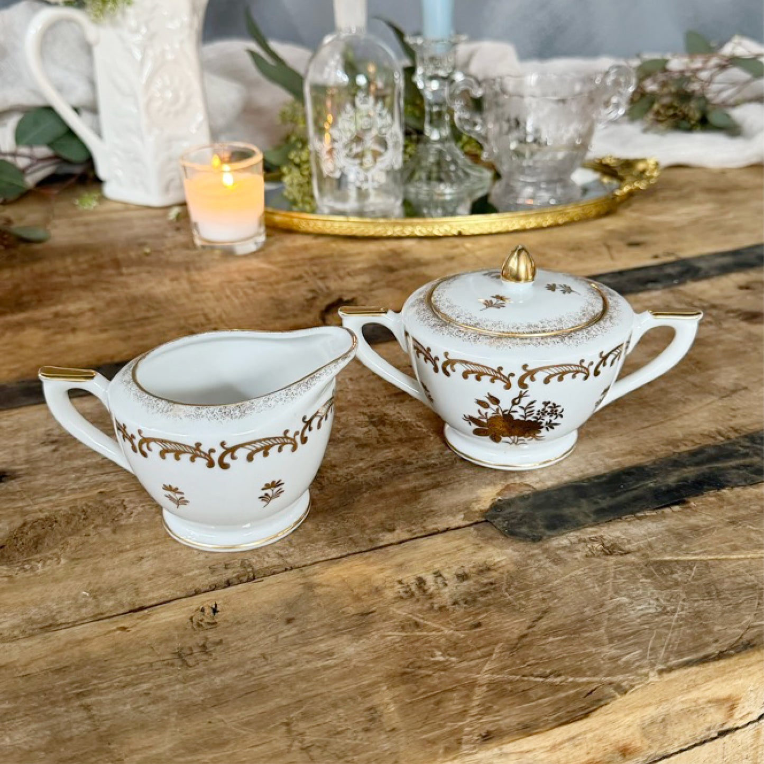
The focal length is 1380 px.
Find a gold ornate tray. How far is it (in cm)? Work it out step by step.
Position in the image: (592, 202)
Opposite edges: (268, 224), (656, 178)
Span in the image = sqrt((656 - 268)^2 + (224 - 178)^2) = 391 px
Real span ≈ 29.9 cm
Depth = focal length * real span / span in the image = 1380 * 29.9 / 391 = 105.5 cm
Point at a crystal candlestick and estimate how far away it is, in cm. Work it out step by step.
Position in the image: (438, 146)
Opposite edges: (432, 40), (445, 216)
Span in the image = sqrt((445 - 432)^2 + (216 - 40)^2) = 176 px
Real span ≈ 13.8 cm
Depth = focal length * real span / span in the image = 1380 * 13.8 / 176 = 108.2 cm
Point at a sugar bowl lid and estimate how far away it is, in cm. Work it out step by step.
Position in the image: (517, 300)
Opposite edges: (425, 298), (607, 302)
Span in the image = sqrt((607 - 425)^2 + (302 - 298)^2) = 182 px
Real span ≈ 9.2 cm
Depth = focal length * real span / span in the image = 1380 * 9.2 / 182 = 69.8 cm
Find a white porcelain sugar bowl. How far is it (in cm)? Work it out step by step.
Position in the image: (519, 357)
Opposite edges: (360, 360), (684, 353)
Span in the image = sqrt((684 - 360)^2 + (360 - 353)^2) = 324 px
Real span ≈ 16.3 cm
Depth = focal length * real span / span in the image = 1380 * 16.3 / 324 = 69.4 cm
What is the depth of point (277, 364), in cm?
68.8
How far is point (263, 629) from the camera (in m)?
0.625
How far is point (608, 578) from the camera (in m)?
0.645
